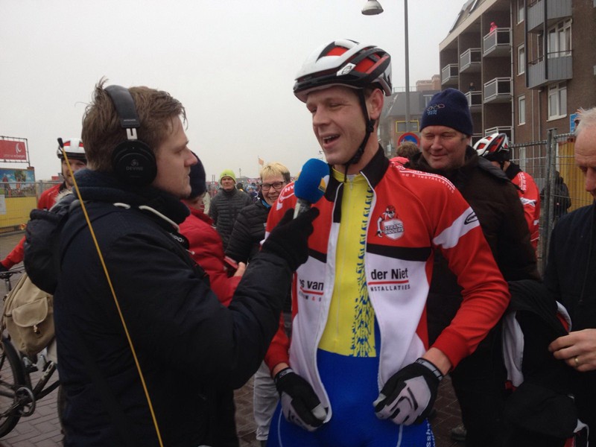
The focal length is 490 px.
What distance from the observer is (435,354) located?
182 centimetres

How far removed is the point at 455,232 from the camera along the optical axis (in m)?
1.99

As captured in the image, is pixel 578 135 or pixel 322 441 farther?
pixel 578 135

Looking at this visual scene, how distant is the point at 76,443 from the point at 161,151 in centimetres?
98

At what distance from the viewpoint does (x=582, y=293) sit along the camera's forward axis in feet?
7.27

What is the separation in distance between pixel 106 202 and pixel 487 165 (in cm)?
245

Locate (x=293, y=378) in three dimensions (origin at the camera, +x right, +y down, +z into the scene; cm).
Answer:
(-2, 59, 186)

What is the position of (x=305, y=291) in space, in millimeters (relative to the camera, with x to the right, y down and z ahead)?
(32, 283, 2018)

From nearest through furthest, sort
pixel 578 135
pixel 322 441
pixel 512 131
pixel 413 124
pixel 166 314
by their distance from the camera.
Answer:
pixel 166 314 < pixel 322 441 < pixel 578 135 < pixel 413 124 < pixel 512 131

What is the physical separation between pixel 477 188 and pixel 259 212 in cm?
205

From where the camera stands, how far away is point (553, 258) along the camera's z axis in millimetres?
2469

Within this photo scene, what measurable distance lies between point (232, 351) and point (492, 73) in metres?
37.8

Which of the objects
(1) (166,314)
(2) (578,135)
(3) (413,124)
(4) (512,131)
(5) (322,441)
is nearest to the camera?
(1) (166,314)

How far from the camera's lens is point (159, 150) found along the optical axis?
1.68 m

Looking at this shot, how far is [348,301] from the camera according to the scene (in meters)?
1.91

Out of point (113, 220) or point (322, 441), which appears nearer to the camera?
point (113, 220)

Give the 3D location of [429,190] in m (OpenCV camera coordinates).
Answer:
(0.54, -0.14, 2.01)

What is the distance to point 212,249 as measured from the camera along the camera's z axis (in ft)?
8.25

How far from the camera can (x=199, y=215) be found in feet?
9.12

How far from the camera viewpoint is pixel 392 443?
5.67 ft

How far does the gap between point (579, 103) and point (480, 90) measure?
1482cm

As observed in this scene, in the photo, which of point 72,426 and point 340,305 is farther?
point 340,305

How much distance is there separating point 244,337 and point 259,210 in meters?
3.05
